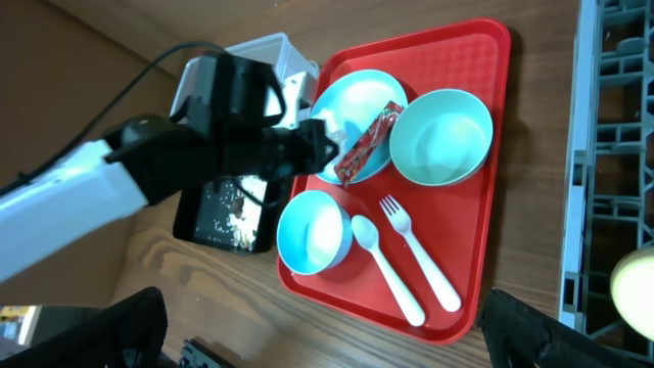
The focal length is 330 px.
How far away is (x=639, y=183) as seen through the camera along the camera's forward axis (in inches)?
11.93

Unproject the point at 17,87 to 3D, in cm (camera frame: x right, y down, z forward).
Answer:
(-68.8, -21.6, 73.9)

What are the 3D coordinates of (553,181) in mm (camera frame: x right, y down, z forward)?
(244, -2, 348)

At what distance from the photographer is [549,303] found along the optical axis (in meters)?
0.324

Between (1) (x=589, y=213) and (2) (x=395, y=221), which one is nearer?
(1) (x=589, y=213)

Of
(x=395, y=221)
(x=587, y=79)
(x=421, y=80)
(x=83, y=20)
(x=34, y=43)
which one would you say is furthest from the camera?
(x=83, y=20)

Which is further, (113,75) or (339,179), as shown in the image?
(113,75)

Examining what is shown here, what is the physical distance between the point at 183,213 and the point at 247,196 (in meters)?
0.182

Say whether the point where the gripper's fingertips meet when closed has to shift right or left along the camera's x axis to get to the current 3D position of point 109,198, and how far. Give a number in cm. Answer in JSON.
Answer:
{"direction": "left", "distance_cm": 17.5}

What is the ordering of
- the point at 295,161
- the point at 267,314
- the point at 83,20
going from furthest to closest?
1. the point at 83,20
2. the point at 267,314
3. the point at 295,161

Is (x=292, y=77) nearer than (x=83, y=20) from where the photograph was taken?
Yes

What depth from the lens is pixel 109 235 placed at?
86.0 cm

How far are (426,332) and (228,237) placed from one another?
0.404 metres

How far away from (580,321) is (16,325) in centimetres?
216.7

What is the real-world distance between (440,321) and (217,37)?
864 millimetres

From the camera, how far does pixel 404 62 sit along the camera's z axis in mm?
497

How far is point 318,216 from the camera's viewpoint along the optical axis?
516mm

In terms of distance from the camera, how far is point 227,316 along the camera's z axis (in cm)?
59.1

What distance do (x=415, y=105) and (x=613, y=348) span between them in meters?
0.304

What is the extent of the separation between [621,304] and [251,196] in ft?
1.692

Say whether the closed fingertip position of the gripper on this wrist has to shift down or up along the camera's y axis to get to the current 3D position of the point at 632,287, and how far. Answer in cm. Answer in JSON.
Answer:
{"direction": "down", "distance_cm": 3.4}

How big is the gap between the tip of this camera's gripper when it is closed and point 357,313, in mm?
360

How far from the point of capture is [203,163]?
30.7cm

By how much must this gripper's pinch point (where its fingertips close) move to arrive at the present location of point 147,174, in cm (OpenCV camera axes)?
(-14.9, -4.2, 18.4)

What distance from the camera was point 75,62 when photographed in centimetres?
81.8

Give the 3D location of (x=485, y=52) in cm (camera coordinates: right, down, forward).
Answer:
(21.0, -16.9, 42.5)

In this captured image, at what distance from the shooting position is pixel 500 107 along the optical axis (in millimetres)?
386
